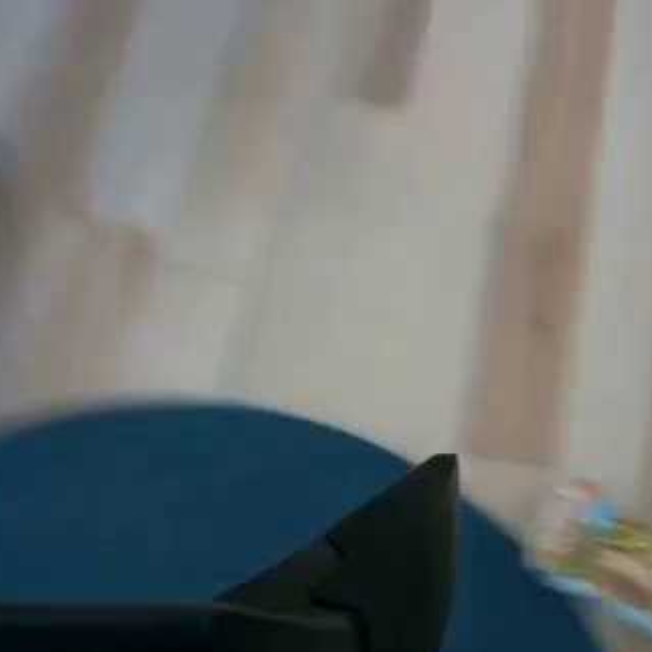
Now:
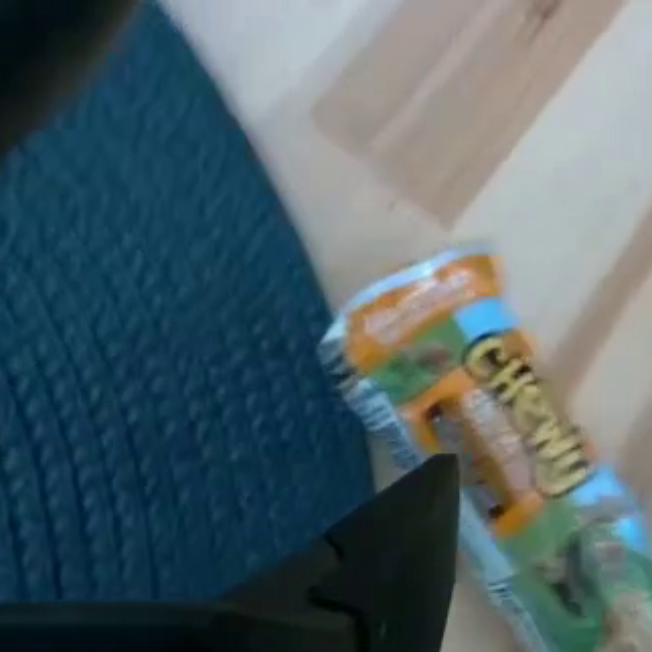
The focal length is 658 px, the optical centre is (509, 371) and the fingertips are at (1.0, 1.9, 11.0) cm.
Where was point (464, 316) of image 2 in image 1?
[589, 518]
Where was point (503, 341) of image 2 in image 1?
[616, 519]
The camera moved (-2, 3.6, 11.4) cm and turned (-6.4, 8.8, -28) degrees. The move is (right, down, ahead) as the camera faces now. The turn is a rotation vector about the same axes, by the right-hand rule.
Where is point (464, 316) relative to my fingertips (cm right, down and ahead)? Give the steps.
In image 1: (589, 518)
Lens distortion: small
With the camera's turn undone = (589, 518) rotated by (6.4, -8.8, 28) degrees = (431, 441)
Parallax in y = 441 - 316 = 125 px
Pixels from centre = 441 - 371 = 70 px
Depth = (focal length * move down - pixels from centre * move ahead) / parallax = (658 * 3.6 - 70 * 11.4) / 125 = (2368.8 - 798) / 125 = 1570.8 / 125 = 12.6 cm
Right of the camera = (x - centre x) * depth / focal length = (464 - 509) * 12.6 / 658 = -0.9 cm
Down from the camera = (y - centre y) * depth / focal length = (316 - 371) * 12.6 / 658 = -1.1 cm
From the fingertips = (right, down, depth) - fingertips = (-0.9, -1.1, 12.6) - (1.0, 1.9, 11.0) = (-1.9, -3.0, 1.6) cm
Between the fingers? no
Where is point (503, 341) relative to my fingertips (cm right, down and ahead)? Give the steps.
In image 1: (616, 519)
Lens distortion: small
With the camera's turn undone = (616, 519) rotated by (6.4, -8.8, 28) degrees = (454, 453)
Parallax in y = 453 - 341 = 112 px
Pixels from centre = 453 - 371 = 82 px
Depth = (focal length * move down - pixels from centre * move ahead) / parallax = (658 * 3.6 - 82 * 11.4) / 112 = (2368.8 - 934.8) / 112 = 1434 / 112 = 12.8 cm
Right of the camera = (x - centre x) * depth / focal length = (503 - 509) * 12.8 / 658 = -0.1 cm
Down from the camera = (y - centre y) * depth / focal length = (341 - 371) * 12.8 / 658 = -0.6 cm
From the fingertips = (right, down, depth) - fingertips = (-0.1, -0.6, 12.8) - (1.0, 1.9, 11.0) = (-1.1, -2.5, 1.8) cm
Between the fingers? no
